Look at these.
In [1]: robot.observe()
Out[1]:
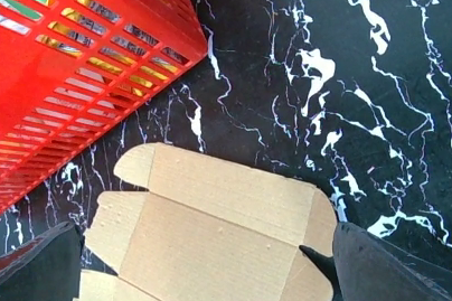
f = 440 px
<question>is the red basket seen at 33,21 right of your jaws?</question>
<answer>no</answer>
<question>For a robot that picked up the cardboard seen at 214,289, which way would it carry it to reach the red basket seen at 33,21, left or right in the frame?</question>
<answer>left</answer>
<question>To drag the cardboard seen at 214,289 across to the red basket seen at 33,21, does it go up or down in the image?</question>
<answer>up</answer>
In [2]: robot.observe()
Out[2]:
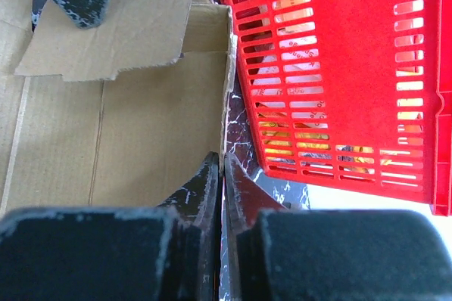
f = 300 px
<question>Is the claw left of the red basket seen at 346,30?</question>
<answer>yes</answer>
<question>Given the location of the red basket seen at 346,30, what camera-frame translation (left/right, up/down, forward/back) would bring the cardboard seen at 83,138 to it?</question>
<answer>21.1 centimetres right, 10.5 centimetres up, 12.6 centimetres forward</answer>
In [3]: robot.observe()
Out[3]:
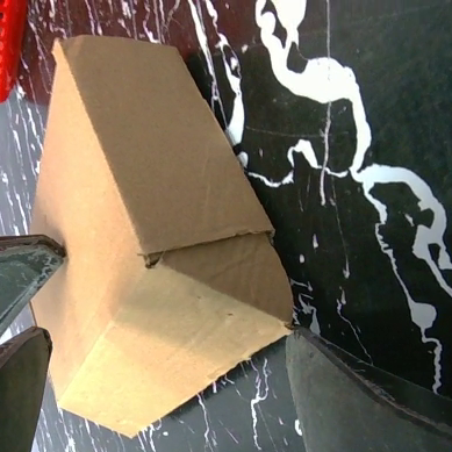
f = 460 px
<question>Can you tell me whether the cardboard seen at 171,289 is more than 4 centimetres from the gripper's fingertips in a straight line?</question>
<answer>no</answer>
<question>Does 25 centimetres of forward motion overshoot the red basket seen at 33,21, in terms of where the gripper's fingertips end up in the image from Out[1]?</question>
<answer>yes</answer>
